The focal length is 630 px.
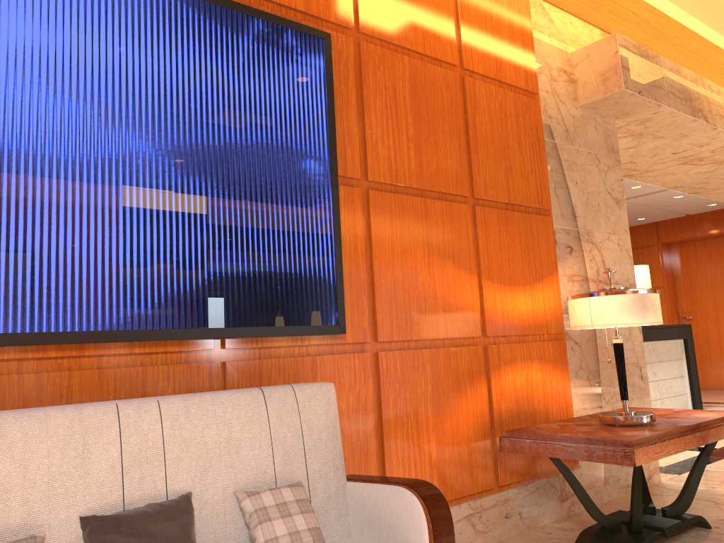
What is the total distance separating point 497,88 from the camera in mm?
3941

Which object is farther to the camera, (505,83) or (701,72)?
(701,72)

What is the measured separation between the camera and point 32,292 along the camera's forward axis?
2.05 meters

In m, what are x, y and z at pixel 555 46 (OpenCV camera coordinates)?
(1.40, -1.45, 4.55)

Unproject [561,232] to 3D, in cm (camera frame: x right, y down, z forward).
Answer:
(134, -9, 421)

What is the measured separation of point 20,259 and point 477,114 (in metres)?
2.64

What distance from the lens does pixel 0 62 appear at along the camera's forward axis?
2.10 meters

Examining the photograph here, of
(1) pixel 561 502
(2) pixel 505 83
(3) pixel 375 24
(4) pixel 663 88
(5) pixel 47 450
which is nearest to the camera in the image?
(5) pixel 47 450

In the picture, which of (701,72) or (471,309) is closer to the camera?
(471,309)

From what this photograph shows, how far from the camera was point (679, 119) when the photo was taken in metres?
5.03

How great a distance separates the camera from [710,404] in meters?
9.04

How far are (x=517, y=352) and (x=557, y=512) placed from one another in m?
1.00

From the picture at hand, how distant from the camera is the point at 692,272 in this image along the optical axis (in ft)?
37.6

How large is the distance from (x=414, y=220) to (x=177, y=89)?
4.51 ft

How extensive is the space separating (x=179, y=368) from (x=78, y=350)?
1.23 feet

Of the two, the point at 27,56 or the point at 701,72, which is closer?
the point at 27,56

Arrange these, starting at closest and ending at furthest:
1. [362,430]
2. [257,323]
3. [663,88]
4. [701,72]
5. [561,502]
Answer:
[257,323]
[362,430]
[561,502]
[663,88]
[701,72]

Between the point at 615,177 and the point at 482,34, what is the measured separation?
5.48ft

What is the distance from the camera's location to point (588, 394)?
4106 millimetres

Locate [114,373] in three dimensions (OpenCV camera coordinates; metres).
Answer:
(-0.88, 0.45, 2.22)

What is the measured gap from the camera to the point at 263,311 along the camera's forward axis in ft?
8.46

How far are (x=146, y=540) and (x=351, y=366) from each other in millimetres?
1250

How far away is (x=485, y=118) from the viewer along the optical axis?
150 inches
